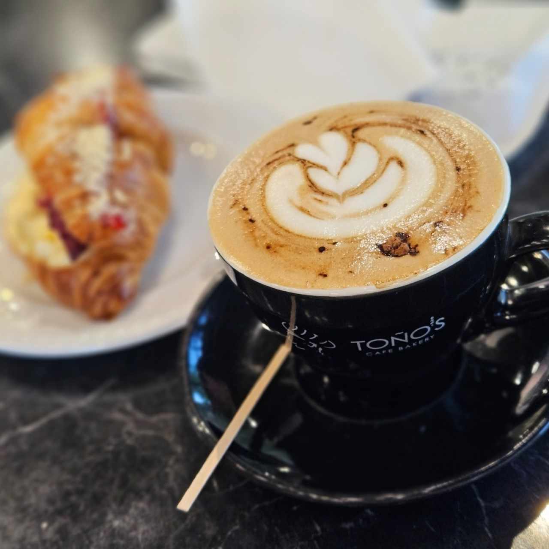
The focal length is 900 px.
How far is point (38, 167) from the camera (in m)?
0.40
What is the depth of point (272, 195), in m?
0.23
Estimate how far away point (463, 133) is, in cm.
22.6
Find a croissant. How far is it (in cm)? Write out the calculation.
Location: (90, 189)
Endpoints: (84, 310), (97, 68)
Apparent span = sqrt((97 - 84)^2 + (310 - 68)^2) = 242 px
Physical span ≈ 10.5 cm
Depth = focal length * physical span / apparent span = 900 * 10.5 / 242 = 39.0 cm
